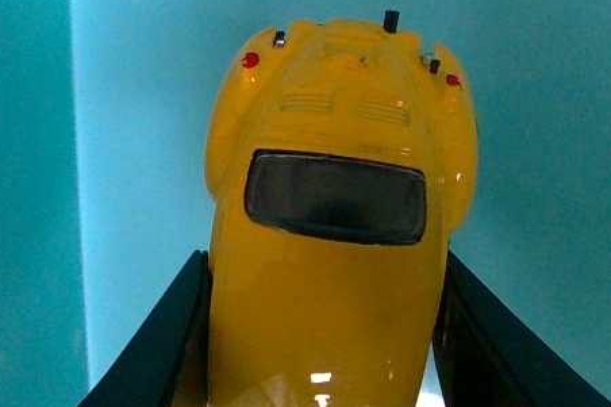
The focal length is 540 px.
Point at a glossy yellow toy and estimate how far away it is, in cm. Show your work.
Position in the image: (344, 139)
Endpoints: (212, 234), (447, 235)
Span in the image = √((447 - 212)² + (235 - 234)²) = 235 px
Physical span ≈ 3.5 cm
Distance from the camera = focal length · physical span / span in the image = 540 · 3.5 / 235 = 8.0 cm
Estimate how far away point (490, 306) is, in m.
0.076
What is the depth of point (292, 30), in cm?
9.3
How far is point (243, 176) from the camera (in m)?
0.080
